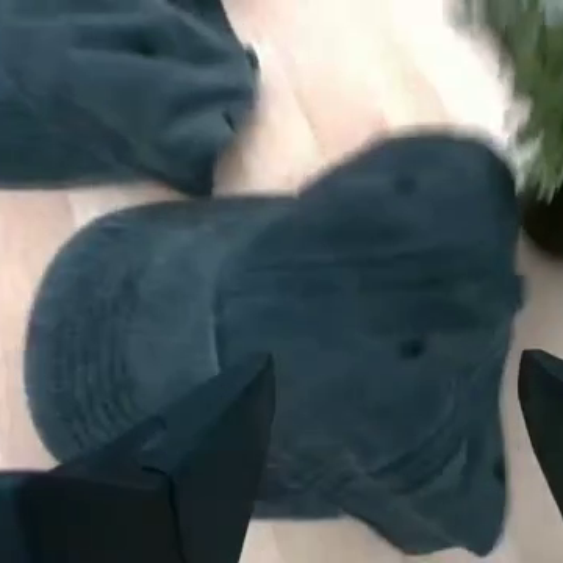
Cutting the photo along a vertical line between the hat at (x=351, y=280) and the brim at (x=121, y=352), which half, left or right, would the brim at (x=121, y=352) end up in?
left
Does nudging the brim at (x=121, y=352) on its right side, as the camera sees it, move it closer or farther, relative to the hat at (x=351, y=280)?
farther
